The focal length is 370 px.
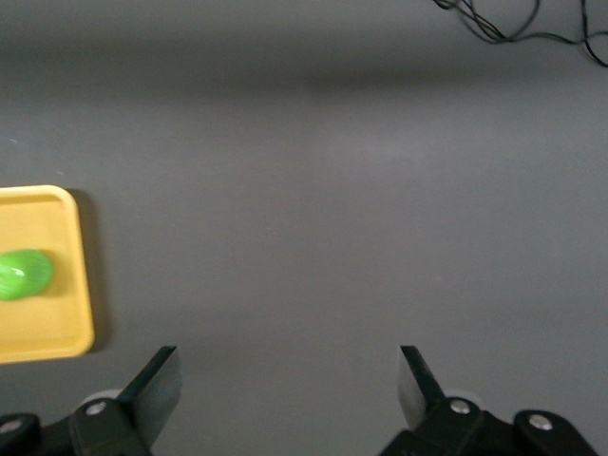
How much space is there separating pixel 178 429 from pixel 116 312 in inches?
8.86

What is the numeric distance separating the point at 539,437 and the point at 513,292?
61.5cm

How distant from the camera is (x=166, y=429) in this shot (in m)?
0.614

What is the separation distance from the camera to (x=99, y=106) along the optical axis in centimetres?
56.2

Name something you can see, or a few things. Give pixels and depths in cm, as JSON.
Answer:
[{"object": "apple", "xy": [24, 274], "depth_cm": 51.9}]

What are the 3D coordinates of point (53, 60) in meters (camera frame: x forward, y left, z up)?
(0.553, 0.384, 0.257)

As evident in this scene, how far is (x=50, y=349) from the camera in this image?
0.568m

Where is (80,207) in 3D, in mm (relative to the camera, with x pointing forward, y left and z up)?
(574, 356, 34)

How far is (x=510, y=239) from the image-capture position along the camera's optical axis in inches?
24.27

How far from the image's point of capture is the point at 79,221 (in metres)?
0.575

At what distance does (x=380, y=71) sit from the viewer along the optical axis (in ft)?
1.905

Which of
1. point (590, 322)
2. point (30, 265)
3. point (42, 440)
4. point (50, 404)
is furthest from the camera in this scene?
point (590, 322)

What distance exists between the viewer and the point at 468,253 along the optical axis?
0.615m

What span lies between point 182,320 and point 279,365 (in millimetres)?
176

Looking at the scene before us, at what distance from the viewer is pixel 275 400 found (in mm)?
620

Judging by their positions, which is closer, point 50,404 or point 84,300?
point 84,300

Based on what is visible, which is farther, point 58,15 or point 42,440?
point 58,15

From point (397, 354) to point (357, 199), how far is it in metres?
0.274
